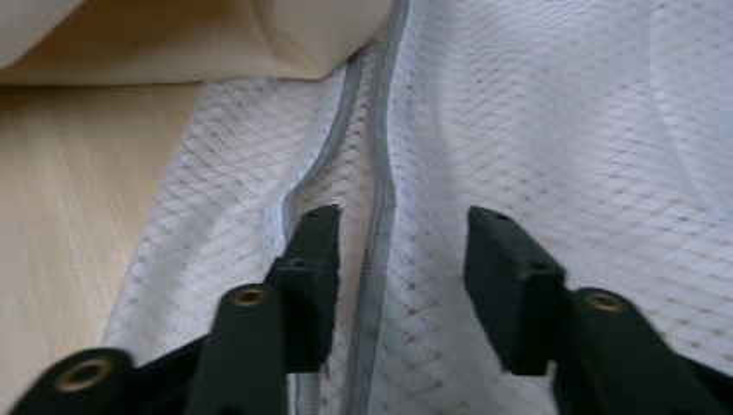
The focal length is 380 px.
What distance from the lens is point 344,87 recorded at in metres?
0.154

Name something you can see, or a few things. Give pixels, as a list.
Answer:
- mesh (562, 113)

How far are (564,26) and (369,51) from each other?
90 mm

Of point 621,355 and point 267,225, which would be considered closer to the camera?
point 621,355

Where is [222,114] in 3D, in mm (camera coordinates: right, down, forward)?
(-55, -35, 144)

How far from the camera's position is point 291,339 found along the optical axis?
72 millimetres

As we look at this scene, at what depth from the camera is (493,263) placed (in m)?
0.078

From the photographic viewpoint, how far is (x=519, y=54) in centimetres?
16.4

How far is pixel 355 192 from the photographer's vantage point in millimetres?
114

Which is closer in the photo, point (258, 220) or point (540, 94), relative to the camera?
point (258, 220)

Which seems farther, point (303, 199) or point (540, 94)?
point (540, 94)

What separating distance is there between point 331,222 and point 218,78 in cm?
10.7

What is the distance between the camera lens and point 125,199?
13.8 cm

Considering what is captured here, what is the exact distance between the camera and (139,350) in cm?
10.7

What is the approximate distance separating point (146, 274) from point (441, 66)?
0.467 feet

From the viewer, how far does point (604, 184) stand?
136 mm

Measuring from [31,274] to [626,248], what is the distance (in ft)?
0.645

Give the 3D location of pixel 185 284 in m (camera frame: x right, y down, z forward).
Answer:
(-0.059, 0.025, 0.124)
